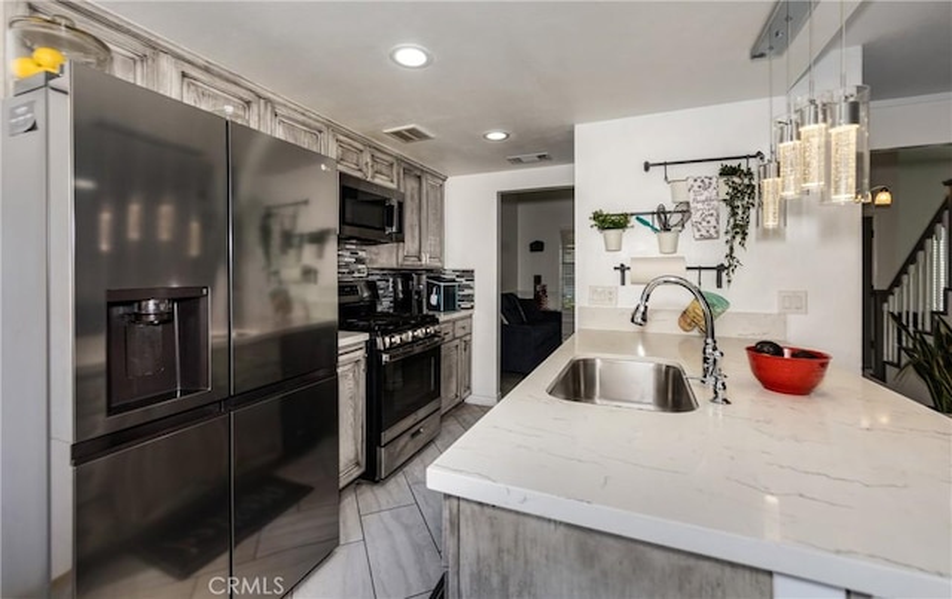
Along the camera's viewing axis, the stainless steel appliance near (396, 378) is 306 centimeters out.
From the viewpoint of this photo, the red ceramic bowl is 160 centimeters away.
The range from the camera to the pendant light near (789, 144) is 170 centimeters.
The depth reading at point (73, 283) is 143 centimeters.
